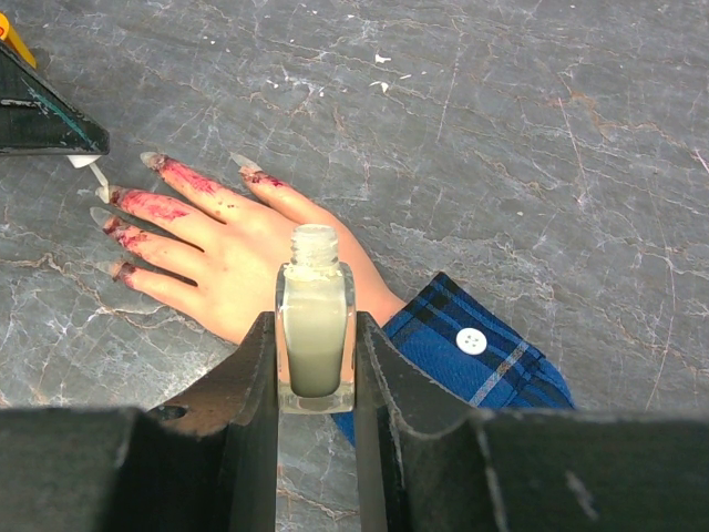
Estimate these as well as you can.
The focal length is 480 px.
Q1. Am I right that the bottle is wider than 50 millimetres? Write 1 for yes and 0 for no.
A1. 0

Q2. Estimate the actual length of the bottle. Use mm. A rough figure will do. Write numbers in words.
A2. fifty-four millimetres

Q3. The blue plaid sleeve at column 507, row 377 and the bottle at column 315, row 290: distance? Use mm. A rough figure will do. Write numbers in words.
A3. one hundred eight millimetres

